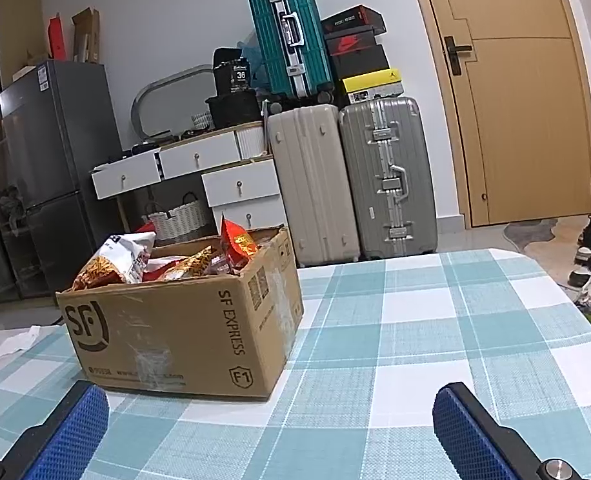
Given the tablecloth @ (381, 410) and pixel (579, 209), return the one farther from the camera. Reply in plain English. Of the two, the tablecloth @ (381, 410) and pixel (579, 209), the farther is pixel (579, 209).
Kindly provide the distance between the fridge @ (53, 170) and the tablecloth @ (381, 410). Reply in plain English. The fridge @ (53, 170) and the tablecloth @ (381, 410) are 2.1 m apart.
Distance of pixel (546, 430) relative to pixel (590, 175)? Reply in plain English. As the crow flies, pixel (590, 175) to pixel (546, 430) is 2.3 m.
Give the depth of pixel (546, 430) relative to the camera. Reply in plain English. The range from the camera to pixel (546, 430) is 0.2 m.
